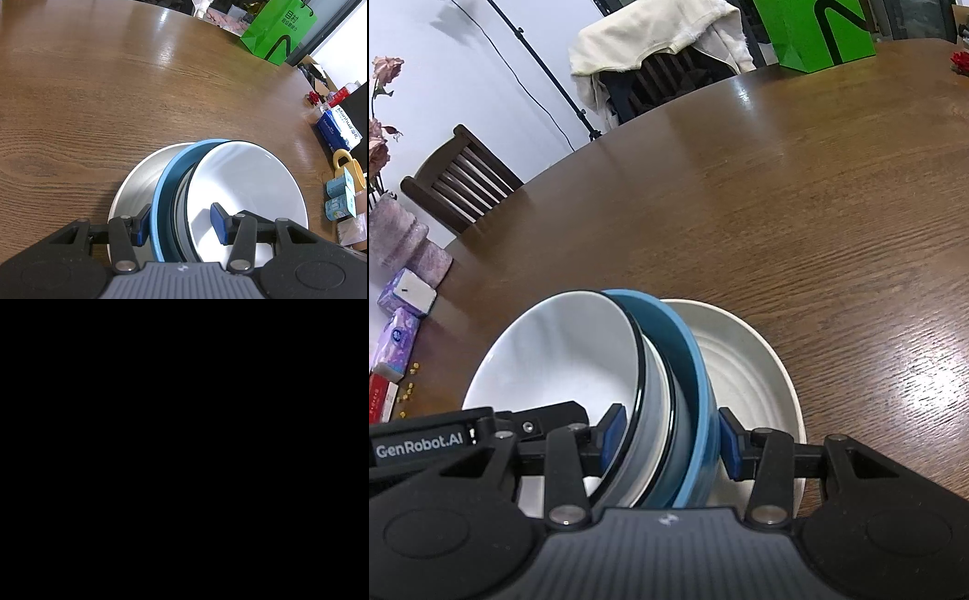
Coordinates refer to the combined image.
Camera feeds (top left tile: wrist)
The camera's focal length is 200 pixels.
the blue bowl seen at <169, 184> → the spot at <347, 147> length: 585 millimeters.
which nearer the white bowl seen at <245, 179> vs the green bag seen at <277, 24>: The white bowl.
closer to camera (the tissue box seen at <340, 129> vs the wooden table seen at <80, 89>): The wooden table.
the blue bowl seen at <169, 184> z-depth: 130 millimeters.
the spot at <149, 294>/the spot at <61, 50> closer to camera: The spot at <149, 294>.
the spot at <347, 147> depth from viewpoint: 436 millimeters.
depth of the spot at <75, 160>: 199 millimeters.
